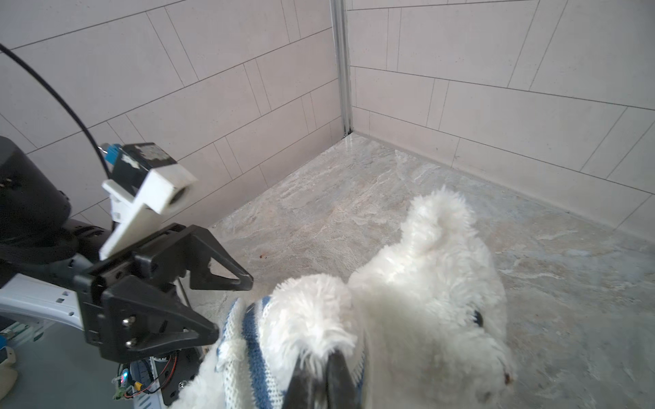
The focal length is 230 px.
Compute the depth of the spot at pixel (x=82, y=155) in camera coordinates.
486 millimetres

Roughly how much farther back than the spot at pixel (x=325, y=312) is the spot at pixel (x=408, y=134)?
625 millimetres

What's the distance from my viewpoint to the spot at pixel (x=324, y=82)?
760 millimetres

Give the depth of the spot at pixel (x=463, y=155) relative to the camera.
617 millimetres

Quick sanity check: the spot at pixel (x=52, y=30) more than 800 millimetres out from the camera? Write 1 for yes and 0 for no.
0

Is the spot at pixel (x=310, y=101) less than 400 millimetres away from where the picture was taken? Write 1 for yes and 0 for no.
0

